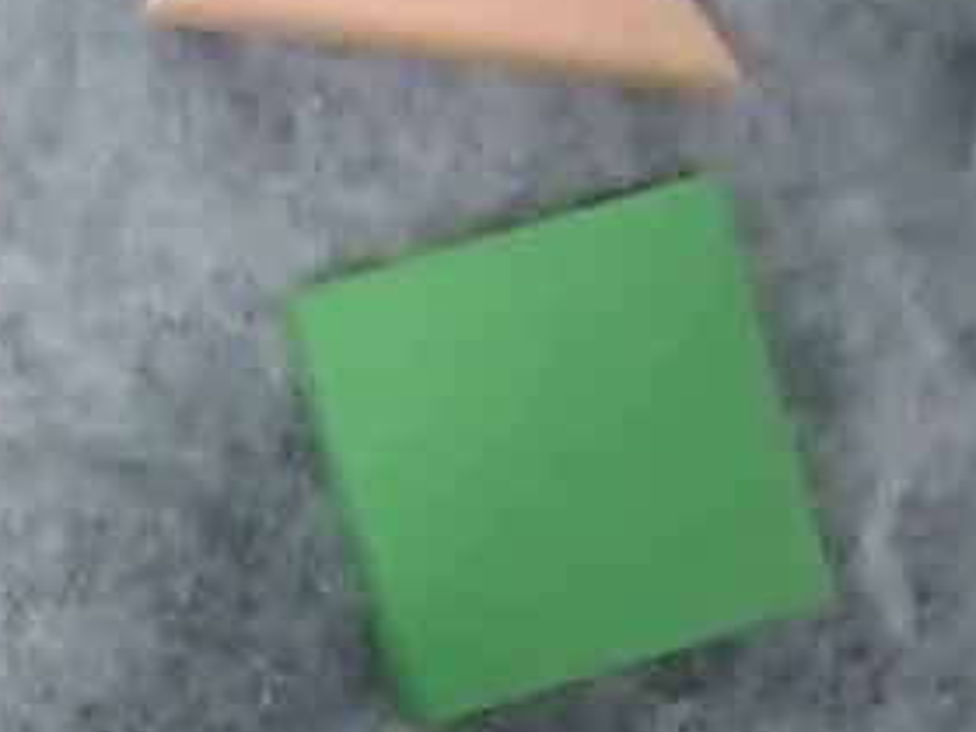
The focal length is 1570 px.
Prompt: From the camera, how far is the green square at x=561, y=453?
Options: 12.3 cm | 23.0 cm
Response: 12.3 cm

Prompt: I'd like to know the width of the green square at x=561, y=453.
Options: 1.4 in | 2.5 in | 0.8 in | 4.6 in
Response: 1.4 in

